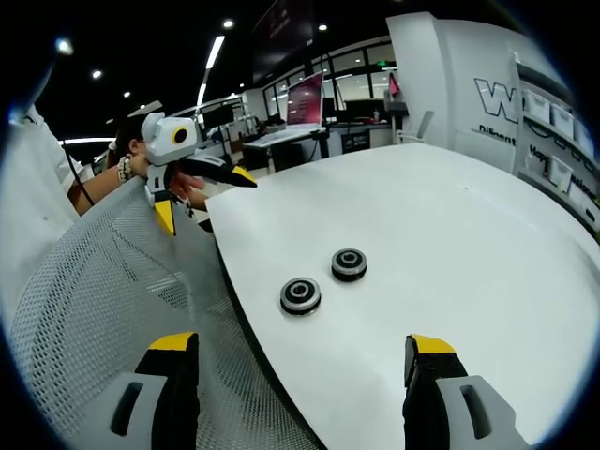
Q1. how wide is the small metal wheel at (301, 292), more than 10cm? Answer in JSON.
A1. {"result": false}

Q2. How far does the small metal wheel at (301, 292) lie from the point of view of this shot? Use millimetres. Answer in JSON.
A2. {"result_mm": 200}

